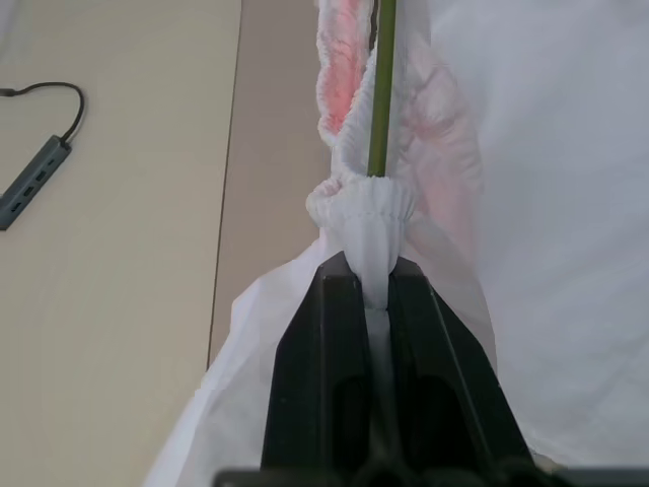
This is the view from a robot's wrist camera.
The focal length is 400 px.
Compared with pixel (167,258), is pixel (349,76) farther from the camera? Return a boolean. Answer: false
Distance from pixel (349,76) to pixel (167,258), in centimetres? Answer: The direct distance between pixel (167,258) and pixel (349,76) works out to 25.7 centimeters.
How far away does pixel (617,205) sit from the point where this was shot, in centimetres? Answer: From the lens, pixel (617,205) is about 23.0 centimeters away.
